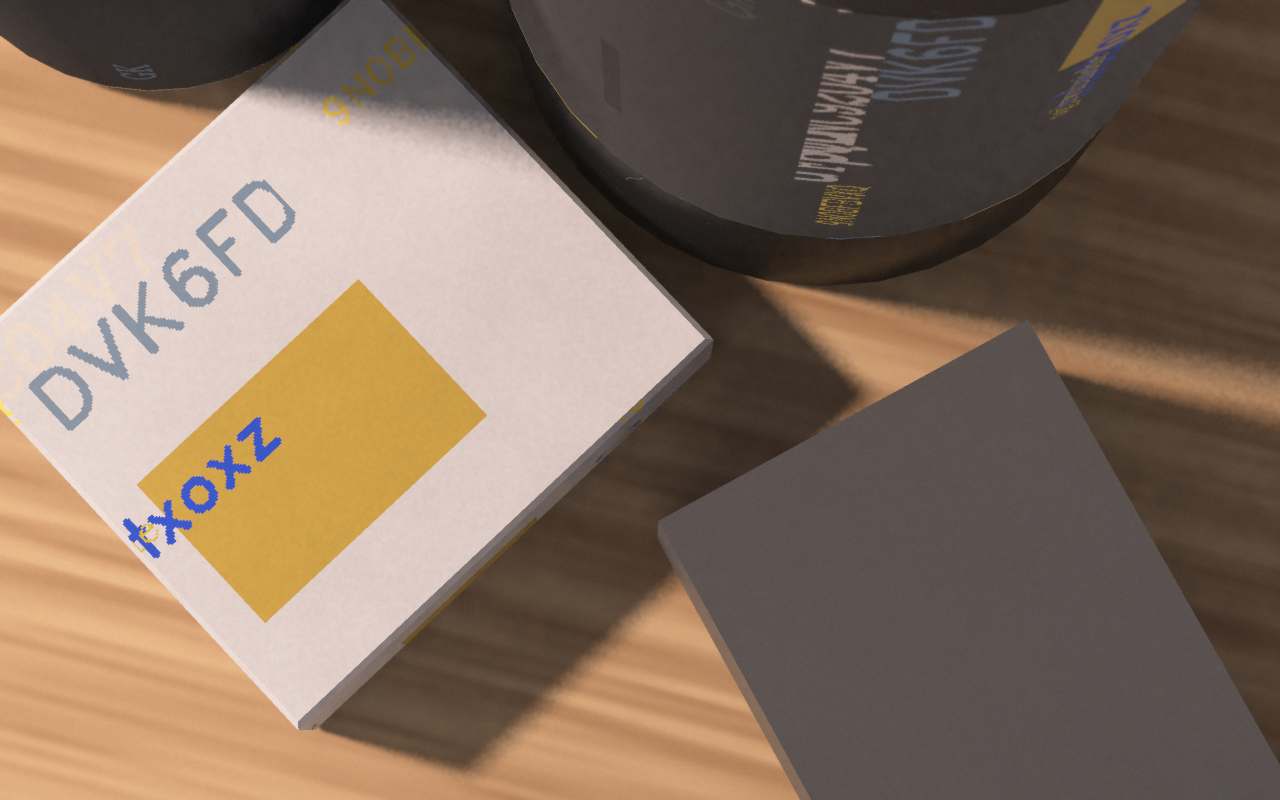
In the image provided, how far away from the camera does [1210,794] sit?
35.8 centimetres

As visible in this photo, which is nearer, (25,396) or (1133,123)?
(25,396)

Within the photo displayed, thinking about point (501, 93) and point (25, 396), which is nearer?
point (25, 396)

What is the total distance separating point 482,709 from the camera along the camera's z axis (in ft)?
1.300

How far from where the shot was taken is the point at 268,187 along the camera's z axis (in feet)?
1.254

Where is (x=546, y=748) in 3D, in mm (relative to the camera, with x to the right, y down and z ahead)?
(-13, 47, 396)

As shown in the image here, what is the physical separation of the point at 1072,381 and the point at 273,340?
10.9 cm

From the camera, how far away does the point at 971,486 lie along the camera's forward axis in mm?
362

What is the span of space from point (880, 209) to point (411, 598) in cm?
8.2

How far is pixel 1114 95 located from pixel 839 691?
0.273 feet

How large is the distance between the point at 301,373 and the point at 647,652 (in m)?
0.061

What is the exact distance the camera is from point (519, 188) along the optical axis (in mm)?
382

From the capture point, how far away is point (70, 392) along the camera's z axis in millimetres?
379

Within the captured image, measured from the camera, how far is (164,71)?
390mm

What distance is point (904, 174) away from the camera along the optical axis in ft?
1.052

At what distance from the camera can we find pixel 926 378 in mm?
363

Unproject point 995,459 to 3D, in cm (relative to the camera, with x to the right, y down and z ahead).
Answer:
(4.4, 0.7, 36.2)

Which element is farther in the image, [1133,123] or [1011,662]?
[1133,123]

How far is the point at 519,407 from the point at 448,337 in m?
0.013

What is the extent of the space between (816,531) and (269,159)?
88 millimetres

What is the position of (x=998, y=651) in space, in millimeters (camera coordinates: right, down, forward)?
(44, 31, 360)
